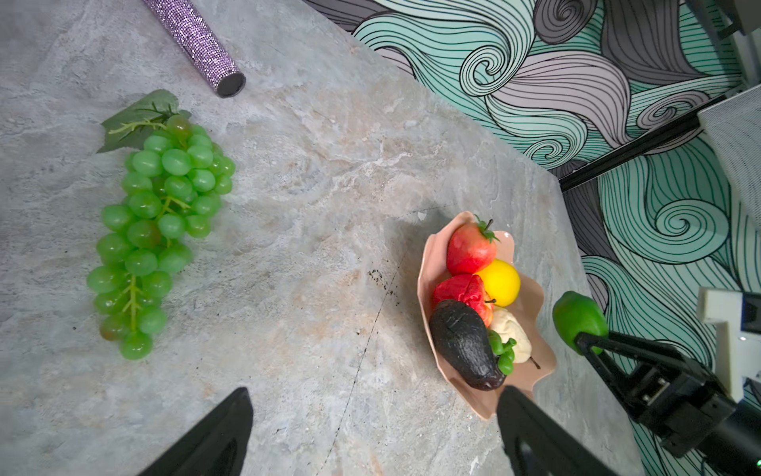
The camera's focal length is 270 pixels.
If the sparkly tube slides right in the image, does the sideways gap between it and the yellow fruit located at (500, 276) get smaller?
Answer:
yes
Using the usual image convention with the origin at the top-left corner, which has a greater row index: the avocado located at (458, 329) or the sparkly tube?
Answer:
the avocado
In image pixels, stepping by dx = x of the yellow fruit located at (500, 276) minus x of the sparkly tube moves you which way, left or right?
Answer:
right
Looking through the wrist camera, on which side of the gripper would you find the avocado: right or left?
Answer:
right
